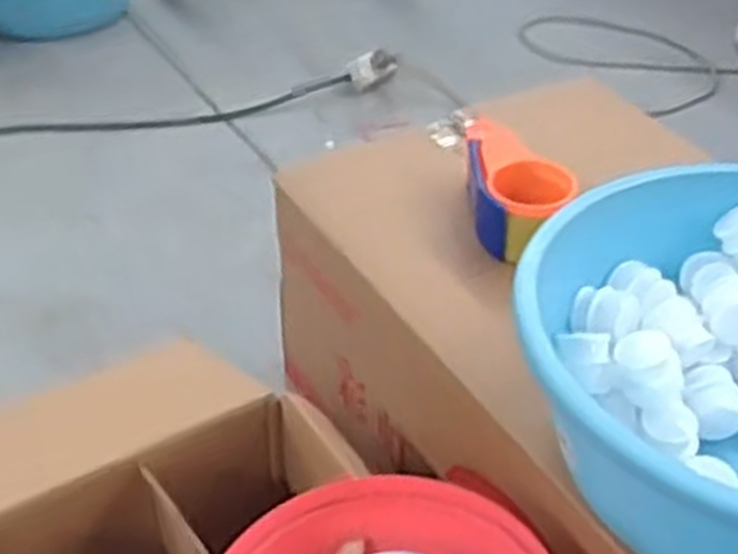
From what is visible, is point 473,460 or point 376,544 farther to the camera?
point 473,460

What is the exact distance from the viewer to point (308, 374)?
1093 mm

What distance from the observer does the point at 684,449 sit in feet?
2.315

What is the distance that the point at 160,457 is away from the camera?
824mm

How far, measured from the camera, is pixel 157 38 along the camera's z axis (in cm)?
199.0

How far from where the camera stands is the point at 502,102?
3.921 ft

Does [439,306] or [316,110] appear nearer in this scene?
[439,306]

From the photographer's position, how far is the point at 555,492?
2.391 feet

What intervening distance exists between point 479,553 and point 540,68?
1.406 metres

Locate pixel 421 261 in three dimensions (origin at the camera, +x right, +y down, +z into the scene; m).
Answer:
(0.046, -0.013, 0.916)

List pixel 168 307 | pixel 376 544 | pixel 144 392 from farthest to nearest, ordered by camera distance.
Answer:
pixel 168 307, pixel 144 392, pixel 376 544

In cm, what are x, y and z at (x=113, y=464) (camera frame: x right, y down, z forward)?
(-19.1, 14.1, 80.4)

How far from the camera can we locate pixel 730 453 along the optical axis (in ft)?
2.394

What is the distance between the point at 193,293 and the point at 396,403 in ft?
1.586

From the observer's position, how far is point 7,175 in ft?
5.061

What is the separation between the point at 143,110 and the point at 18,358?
1.944ft

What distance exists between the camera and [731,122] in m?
1.818

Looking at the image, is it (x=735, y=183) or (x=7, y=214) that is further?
(x=7, y=214)

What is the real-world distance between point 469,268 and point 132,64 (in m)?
1.151

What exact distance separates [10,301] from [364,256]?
0.629 meters

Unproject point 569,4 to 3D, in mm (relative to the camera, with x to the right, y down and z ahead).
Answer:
(439, -594, 2255)

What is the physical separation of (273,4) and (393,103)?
0.507 metres

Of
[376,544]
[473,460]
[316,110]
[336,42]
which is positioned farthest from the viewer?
[336,42]
